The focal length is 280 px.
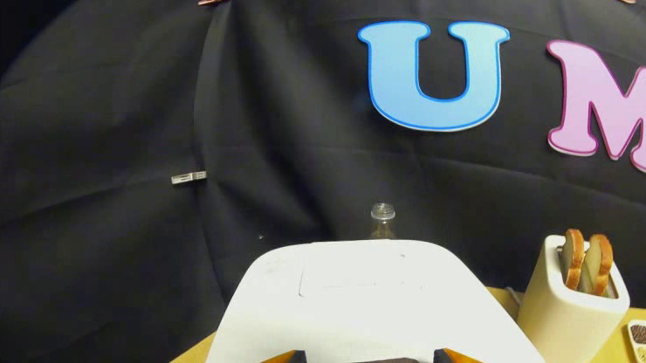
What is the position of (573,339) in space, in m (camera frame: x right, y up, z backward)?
(0.288, -0.192, -0.173)

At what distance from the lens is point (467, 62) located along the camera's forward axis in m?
0.47

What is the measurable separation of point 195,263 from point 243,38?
77.5 centimetres

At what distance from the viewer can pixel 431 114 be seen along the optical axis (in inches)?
20.70

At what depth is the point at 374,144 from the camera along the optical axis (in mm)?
596

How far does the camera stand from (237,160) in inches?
30.58

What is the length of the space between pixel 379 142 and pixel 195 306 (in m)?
0.79

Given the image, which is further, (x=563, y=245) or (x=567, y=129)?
(x=567, y=129)

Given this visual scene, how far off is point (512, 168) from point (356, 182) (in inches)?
13.40

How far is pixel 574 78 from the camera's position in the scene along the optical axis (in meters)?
0.35

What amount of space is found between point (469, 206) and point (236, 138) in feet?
2.07

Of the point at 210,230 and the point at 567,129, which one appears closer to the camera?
the point at 567,129

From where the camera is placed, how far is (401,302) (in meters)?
0.20

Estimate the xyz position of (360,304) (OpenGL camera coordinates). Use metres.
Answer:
(0.029, -0.115, -0.209)

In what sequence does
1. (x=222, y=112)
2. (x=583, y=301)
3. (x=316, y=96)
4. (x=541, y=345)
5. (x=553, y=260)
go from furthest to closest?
(x=222, y=112) → (x=316, y=96) → (x=553, y=260) → (x=541, y=345) → (x=583, y=301)

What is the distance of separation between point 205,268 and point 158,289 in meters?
0.18

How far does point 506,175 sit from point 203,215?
81.5cm

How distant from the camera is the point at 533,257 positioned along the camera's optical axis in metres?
0.45

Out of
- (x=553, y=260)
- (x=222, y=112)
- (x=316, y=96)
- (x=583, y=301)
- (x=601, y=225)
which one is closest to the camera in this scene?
(x=583, y=301)

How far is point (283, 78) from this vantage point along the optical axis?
2.195 feet

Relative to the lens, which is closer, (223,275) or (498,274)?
(498,274)

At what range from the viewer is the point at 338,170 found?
0.64 metres

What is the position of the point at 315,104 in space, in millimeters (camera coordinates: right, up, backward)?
(-22, 210, -645)
